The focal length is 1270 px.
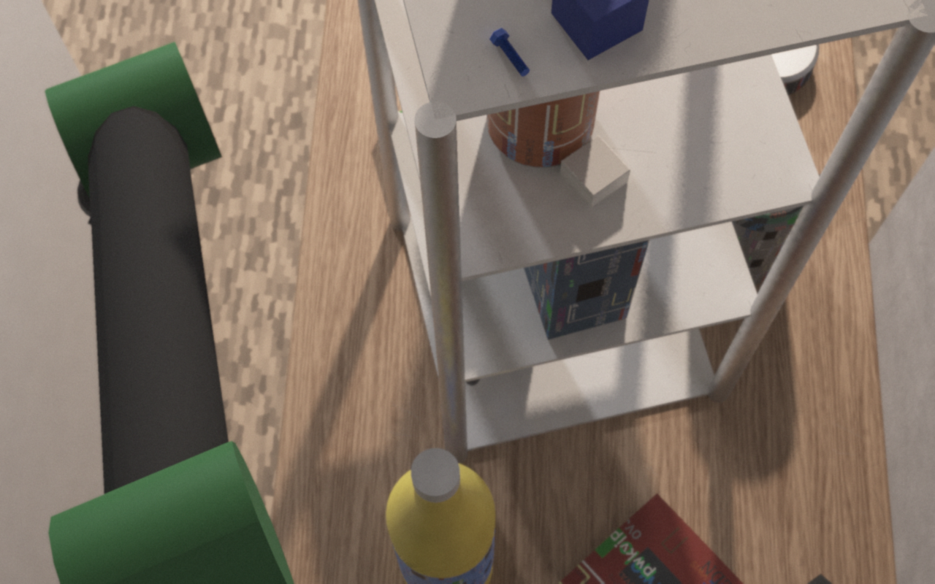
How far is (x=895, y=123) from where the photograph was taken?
2.110 m

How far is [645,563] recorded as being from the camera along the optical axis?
3.386ft

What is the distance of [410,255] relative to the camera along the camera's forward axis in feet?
3.786

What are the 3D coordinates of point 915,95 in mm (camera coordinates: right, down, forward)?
(752, -329, 2130)

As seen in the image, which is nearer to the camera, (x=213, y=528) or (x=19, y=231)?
(x=213, y=528)

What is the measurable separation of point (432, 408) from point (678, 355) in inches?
8.72

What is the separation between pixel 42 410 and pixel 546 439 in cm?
61.8

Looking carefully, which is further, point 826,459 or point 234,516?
point 826,459

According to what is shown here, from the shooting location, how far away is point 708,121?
2.559ft

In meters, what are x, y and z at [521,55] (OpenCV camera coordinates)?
(0.025, -0.108, 0.582)

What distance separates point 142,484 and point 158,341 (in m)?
0.086

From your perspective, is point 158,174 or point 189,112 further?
point 189,112

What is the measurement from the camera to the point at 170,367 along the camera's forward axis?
0.587m

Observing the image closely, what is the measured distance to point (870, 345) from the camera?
3.682 feet

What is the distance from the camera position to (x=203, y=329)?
0.622 meters

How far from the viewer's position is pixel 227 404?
6.341 feet

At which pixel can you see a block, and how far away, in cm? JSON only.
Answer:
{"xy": [594, 171], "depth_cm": 74.9}

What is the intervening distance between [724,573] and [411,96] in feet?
1.603
